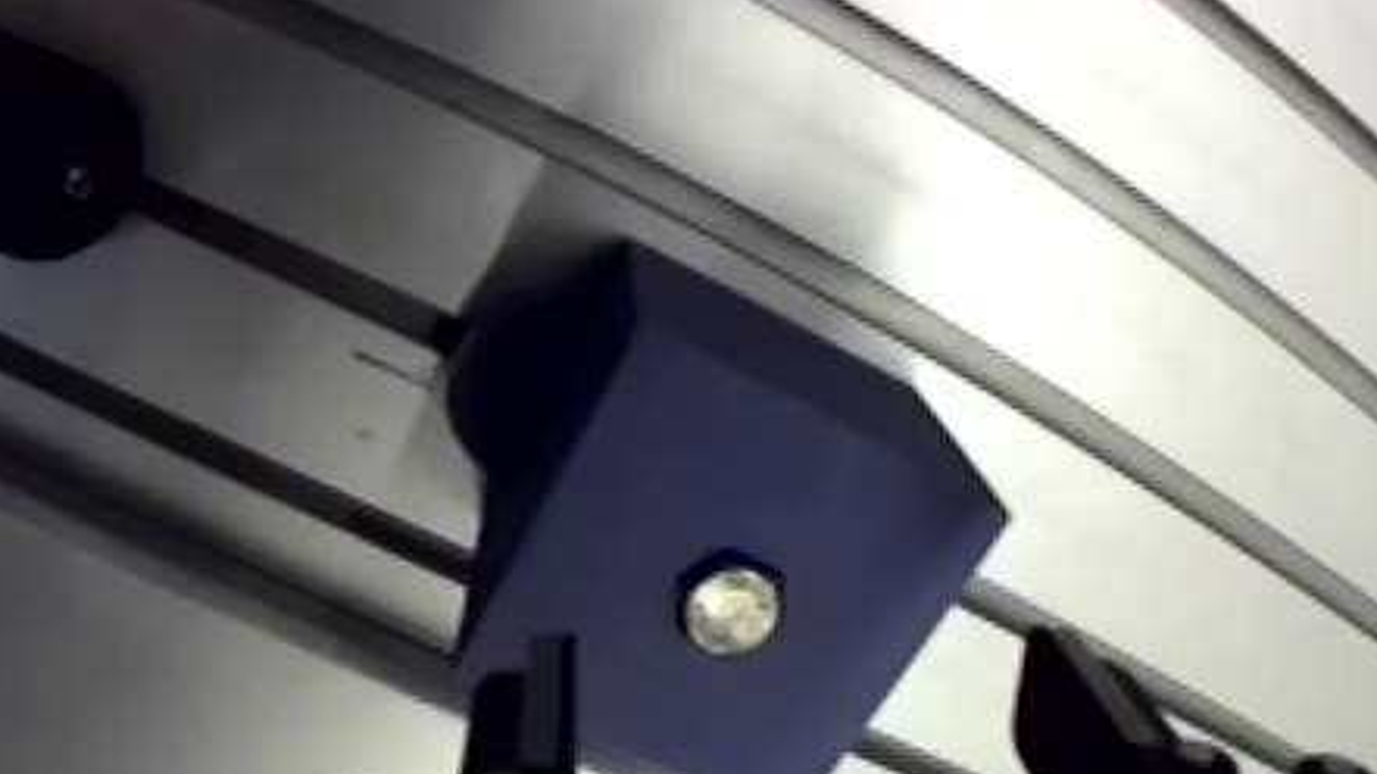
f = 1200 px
- relative to the small shiny bolt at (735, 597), is the blue block at (691, 438) down or up in the photo
- Up.
- Quick one: the small shiny bolt narrower than 3 centimetres? True or false?
- True.
